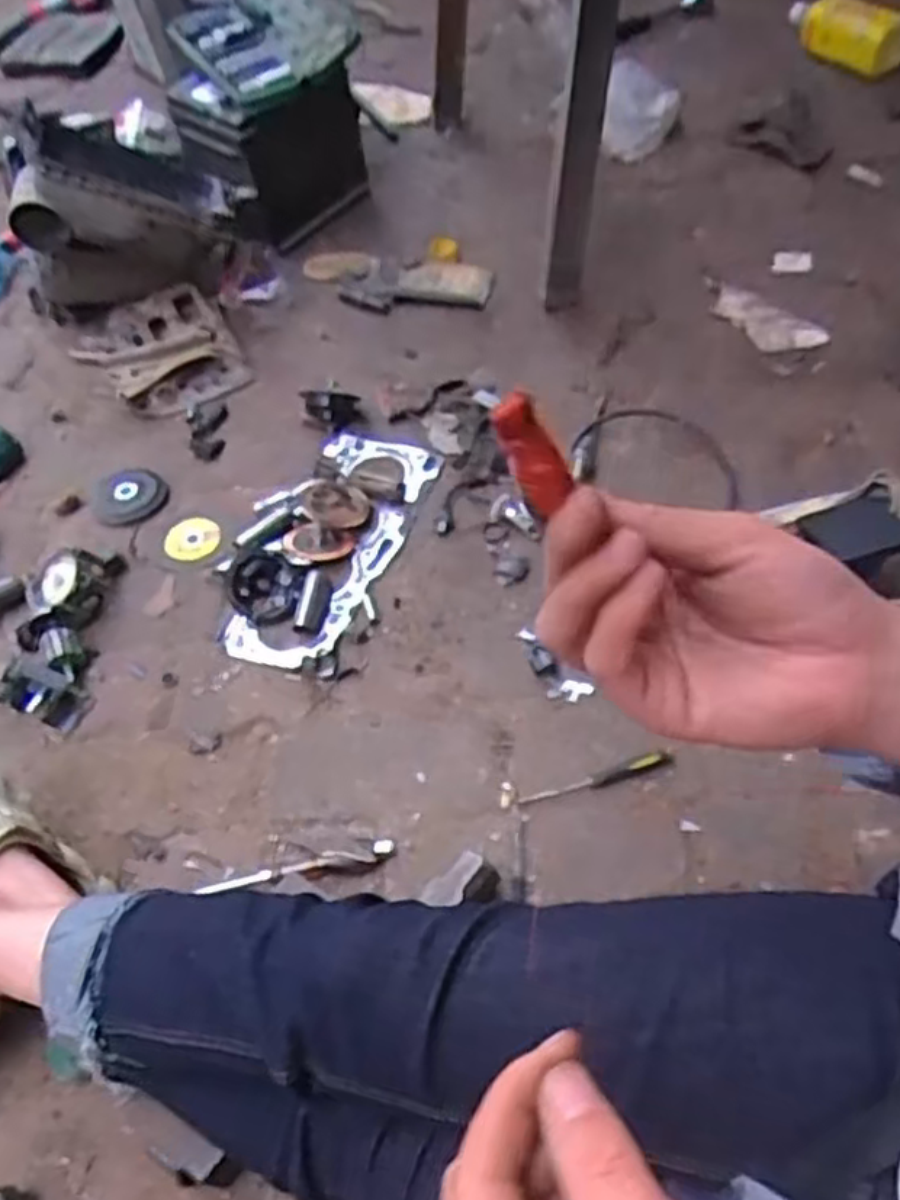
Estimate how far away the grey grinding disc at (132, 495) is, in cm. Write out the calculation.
Edges: (93, 500), (169, 500)
True size: about 8.7 cm
Size in pixels = 169 - 93 = 76 px
Focal length: about 940 px
Distance from the camera = focal length * true size / size in pixels = 940 * 8.7 / 76 = 107.6 cm
